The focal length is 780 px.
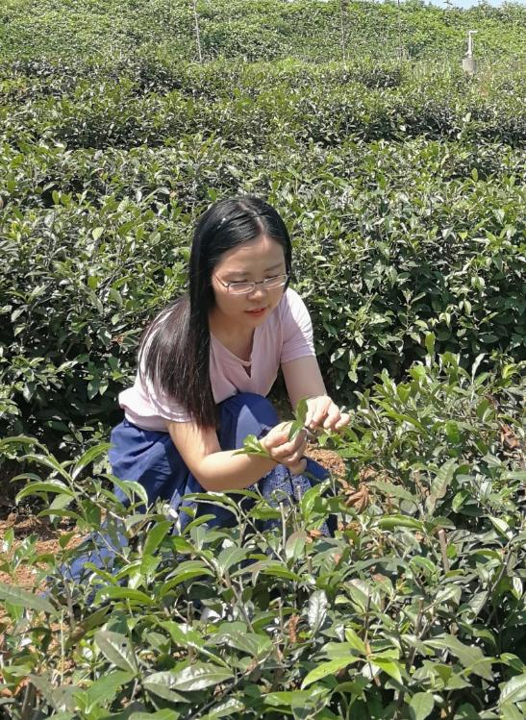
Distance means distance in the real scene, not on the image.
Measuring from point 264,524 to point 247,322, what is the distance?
518mm

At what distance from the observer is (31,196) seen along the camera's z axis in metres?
3.53

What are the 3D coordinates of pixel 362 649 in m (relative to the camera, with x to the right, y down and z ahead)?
(0.13, 0.37, 0.98)

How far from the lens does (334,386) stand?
3229 millimetres

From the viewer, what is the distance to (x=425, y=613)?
1098mm

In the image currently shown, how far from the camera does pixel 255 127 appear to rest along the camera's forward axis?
216 inches

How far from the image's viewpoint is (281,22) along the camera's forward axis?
15672mm

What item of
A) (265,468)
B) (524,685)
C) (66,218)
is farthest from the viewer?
(66,218)

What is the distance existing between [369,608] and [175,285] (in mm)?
1964

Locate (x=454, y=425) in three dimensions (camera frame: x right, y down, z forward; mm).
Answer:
(378, 129, 1530)

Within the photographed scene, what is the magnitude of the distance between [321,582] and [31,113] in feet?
15.4

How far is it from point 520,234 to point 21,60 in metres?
5.15

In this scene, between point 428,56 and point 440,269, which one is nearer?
point 440,269

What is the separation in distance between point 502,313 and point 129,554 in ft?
8.03

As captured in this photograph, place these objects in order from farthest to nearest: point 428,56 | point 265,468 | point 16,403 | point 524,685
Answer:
1. point 428,56
2. point 16,403
3. point 265,468
4. point 524,685

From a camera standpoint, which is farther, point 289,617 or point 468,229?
point 468,229

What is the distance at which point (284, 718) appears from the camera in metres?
1.03

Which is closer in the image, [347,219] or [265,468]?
[265,468]

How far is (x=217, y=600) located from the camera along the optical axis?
116 centimetres

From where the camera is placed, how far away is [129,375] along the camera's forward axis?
2760 millimetres

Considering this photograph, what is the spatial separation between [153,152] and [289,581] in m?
3.69

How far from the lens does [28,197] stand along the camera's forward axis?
3.54 m

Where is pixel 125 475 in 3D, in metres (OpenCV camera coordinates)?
(-0.36, 0.30, 2.02)
